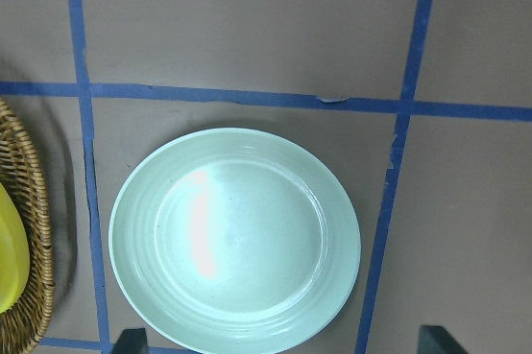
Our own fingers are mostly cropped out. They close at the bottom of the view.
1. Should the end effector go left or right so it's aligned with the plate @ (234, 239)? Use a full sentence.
The lateral correction needed for the plate @ (234, 239) is to the left.
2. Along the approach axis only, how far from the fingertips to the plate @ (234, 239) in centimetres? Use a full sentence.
The plate @ (234, 239) lies ahead of the gripper tips, along the gripper axis, by 20.8cm.
